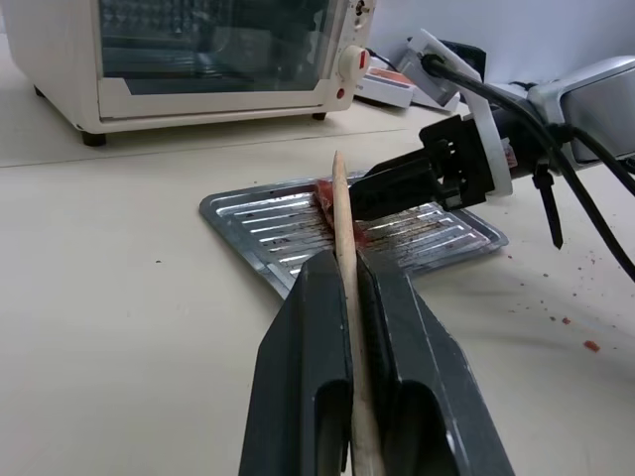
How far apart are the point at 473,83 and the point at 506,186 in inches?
2.63

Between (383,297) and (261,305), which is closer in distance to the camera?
(383,297)

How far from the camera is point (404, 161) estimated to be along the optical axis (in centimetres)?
26.4

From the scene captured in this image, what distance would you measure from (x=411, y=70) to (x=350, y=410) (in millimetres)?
242

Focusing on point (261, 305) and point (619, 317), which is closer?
point (261, 305)

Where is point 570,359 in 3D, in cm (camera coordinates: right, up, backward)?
(16.4, -7.6, -24.7)

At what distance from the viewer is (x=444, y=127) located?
25.3cm

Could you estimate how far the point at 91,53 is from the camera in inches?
11.32

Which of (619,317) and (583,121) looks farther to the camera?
(619,317)

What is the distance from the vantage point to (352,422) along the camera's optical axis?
0.067 meters

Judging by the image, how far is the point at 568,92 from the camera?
225 mm

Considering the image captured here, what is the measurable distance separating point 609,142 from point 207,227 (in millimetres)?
262

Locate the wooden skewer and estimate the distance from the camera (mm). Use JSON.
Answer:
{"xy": [342, 233], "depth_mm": 108}

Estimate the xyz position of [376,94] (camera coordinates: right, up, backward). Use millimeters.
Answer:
(101, 241, -639)

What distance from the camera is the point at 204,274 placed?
0.244 meters

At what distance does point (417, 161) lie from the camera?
0.256 meters

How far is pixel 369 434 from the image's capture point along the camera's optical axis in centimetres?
6.6

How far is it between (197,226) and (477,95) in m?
0.205
